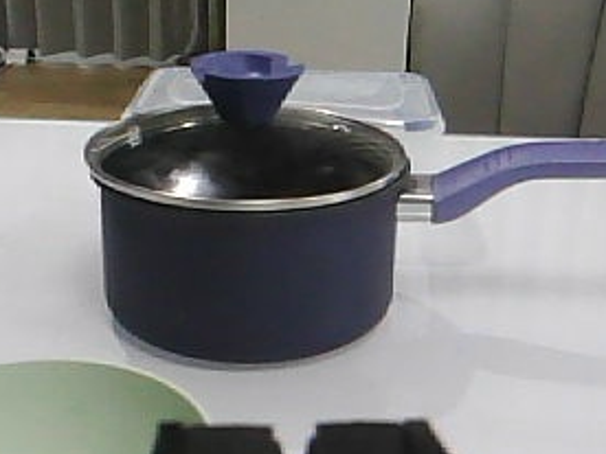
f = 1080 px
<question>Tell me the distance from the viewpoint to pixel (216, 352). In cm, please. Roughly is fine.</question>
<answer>54 cm.</answer>
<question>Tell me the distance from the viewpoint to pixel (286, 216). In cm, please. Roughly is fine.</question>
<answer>51 cm.</answer>
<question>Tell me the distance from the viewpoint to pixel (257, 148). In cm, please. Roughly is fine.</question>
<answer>56 cm.</answer>
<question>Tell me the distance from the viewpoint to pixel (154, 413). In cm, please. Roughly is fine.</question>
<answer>42 cm.</answer>
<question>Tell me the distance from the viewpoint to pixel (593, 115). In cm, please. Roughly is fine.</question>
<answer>164 cm.</answer>
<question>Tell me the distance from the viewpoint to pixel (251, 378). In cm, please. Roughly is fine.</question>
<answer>54 cm.</answer>
